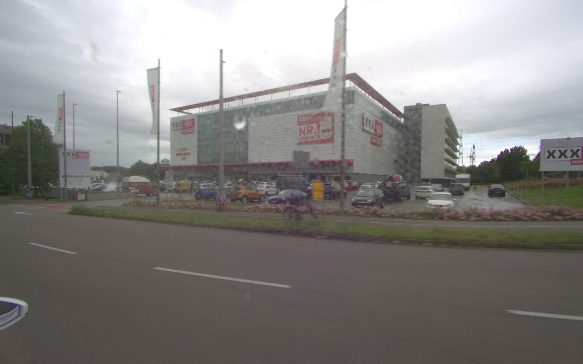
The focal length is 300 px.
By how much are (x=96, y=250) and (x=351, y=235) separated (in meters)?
7.20

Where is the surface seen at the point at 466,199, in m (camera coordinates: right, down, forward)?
(19.87, 1.35, 33.88)

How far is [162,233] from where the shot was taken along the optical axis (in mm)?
10892

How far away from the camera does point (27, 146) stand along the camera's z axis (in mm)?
37376

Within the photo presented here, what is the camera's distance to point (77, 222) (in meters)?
14.1

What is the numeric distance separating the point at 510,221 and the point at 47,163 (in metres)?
49.0

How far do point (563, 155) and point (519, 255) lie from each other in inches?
1778

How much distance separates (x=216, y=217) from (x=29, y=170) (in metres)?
35.8

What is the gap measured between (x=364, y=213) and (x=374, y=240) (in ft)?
17.3

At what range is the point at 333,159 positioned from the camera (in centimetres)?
7972

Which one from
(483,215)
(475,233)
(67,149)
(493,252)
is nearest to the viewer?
(493,252)

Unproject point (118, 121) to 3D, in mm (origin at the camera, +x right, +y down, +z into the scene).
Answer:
(-23006, -8463, 39567)

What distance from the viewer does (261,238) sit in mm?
9602

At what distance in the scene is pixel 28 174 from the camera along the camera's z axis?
3960cm

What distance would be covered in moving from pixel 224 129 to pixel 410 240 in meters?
13.9

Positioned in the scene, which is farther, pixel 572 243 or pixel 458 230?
pixel 458 230

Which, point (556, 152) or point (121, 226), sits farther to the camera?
point (556, 152)

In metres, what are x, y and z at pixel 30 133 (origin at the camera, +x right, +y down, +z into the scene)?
(-31.59, -6.34, 36.00)

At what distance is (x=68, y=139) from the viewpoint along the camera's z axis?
32.1 m

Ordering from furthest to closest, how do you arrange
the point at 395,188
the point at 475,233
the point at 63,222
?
the point at 395,188 > the point at 63,222 > the point at 475,233

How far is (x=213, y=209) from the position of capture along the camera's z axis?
20014mm

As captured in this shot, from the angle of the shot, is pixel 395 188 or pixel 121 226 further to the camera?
pixel 395 188

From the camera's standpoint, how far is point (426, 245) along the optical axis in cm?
834
